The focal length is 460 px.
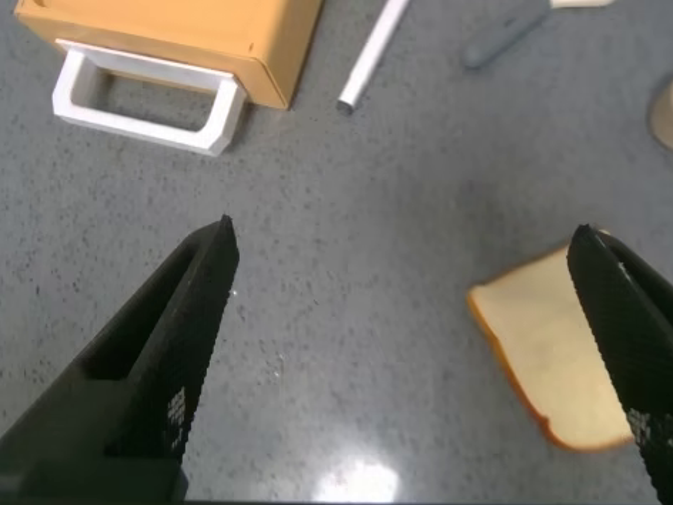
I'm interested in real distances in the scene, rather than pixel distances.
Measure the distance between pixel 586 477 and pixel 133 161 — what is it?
16.83 inches

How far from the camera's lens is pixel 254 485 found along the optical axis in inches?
13.42

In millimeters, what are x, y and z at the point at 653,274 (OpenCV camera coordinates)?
(69, 5, 96)

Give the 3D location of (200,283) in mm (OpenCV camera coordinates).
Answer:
(-29, 7, 101)

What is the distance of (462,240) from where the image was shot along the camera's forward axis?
34.9cm

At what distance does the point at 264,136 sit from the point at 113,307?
0.185 metres

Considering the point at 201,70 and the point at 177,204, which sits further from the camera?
the point at 177,204

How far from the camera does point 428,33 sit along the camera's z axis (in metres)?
0.382

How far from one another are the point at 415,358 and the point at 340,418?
0.233ft

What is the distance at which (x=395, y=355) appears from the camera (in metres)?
0.341

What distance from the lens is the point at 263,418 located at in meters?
0.349

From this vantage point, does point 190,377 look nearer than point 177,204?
Yes

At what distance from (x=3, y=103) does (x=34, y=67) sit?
42 millimetres

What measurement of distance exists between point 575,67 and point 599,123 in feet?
0.165

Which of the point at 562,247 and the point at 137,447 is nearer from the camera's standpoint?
the point at 137,447

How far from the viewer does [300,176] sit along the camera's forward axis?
378 millimetres

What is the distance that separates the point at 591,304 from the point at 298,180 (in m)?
0.291

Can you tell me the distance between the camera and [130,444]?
0.071 meters

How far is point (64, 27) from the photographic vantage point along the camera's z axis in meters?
0.350

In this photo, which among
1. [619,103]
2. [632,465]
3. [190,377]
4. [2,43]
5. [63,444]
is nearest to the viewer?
[63,444]

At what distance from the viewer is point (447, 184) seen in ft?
1.174

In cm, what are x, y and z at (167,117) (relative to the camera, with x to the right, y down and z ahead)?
(-14.3, -11.5, 40.6)

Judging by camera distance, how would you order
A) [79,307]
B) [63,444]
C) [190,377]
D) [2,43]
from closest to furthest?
[63,444] < [190,377] < [79,307] < [2,43]
